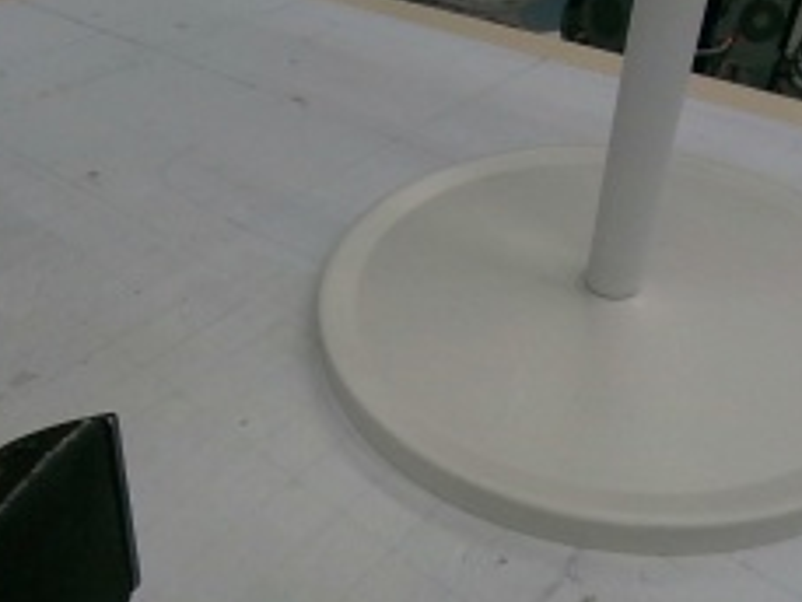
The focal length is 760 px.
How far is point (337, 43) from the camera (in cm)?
47.2
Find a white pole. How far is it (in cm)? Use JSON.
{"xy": [663, 26], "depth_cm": 20.2}
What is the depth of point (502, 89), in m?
0.42
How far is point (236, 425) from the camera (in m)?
0.24
